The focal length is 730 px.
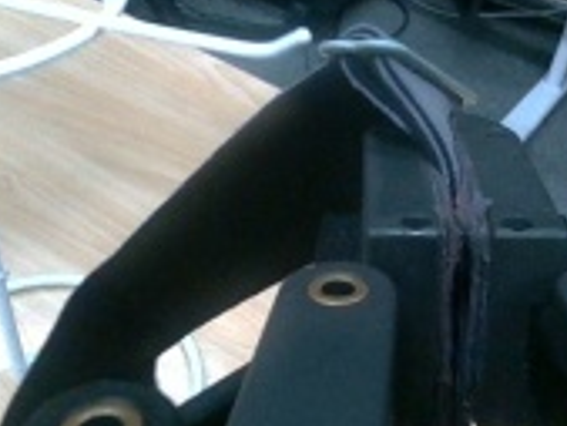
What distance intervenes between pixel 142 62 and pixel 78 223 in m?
0.171

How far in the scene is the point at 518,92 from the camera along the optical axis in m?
1.695

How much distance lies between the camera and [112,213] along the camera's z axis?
1.425ft

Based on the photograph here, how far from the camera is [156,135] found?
1.600 ft

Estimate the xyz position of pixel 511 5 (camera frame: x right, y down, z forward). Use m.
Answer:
(0.645, -0.587, 1.963)

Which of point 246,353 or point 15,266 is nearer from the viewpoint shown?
point 246,353

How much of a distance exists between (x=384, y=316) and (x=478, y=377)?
0.072ft

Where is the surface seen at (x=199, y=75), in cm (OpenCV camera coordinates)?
(-6.1, -10.3, 54.5)

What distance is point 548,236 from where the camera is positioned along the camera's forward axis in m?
0.077

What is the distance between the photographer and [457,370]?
8.5cm

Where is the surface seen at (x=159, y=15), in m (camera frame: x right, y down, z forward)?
(-0.292, -0.473, 1.741)

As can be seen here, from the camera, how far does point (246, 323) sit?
0.384 metres

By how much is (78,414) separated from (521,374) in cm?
4.8

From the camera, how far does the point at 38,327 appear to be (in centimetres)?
37.4

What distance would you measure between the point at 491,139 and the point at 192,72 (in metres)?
0.464

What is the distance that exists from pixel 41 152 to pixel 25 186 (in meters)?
0.031

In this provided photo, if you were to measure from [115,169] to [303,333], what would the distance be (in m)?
0.409

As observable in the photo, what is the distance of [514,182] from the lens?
0.288 ft

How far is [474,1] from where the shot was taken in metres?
1.619
